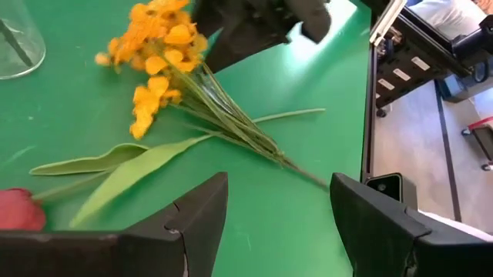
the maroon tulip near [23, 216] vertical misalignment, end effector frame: down by 0.036m
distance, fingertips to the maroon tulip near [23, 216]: 0.149m
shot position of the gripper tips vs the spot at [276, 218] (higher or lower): higher
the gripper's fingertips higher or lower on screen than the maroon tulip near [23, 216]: higher
